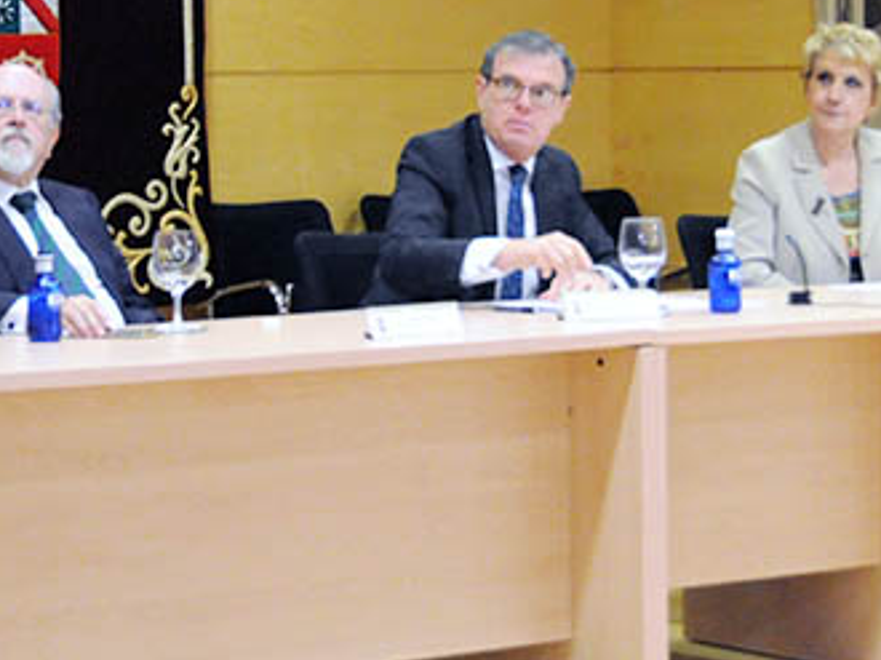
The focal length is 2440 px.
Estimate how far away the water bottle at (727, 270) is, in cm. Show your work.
Edges: (722, 227), (726, 314)
Real size ≈ 16.2 cm
Size in the image = √((726 - 722)² + (314 - 227)²) = 87 px
Depth = focal length × real size / size in the image = 2440 × 16.2 / 87 = 454.3 cm
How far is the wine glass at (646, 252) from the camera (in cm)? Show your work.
Edges: (642, 216), (642, 288)
Real size ≈ 12.9 cm
Size in the image = 288 - 216 = 72 px
Depth = focal length × real size / size in the image = 2440 × 12.9 / 72 = 437.2 cm
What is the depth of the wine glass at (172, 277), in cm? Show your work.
Edges: (192, 227), (167, 324)
Real size ≈ 16.8 cm
Size in the image = √((192 - 167)² + (324 - 227)²) = 100 px
Depth = focal length × real size / size in the image = 2440 × 16.8 / 100 = 409.9 cm
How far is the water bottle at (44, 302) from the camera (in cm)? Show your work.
Edges: (42, 252), (44, 342)
Real size ≈ 14.8 cm
Size in the image = √((44 - 42)² + (342 - 252)²) = 90 px
Depth = focal length × real size / size in the image = 2440 × 14.8 / 90 = 401.2 cm
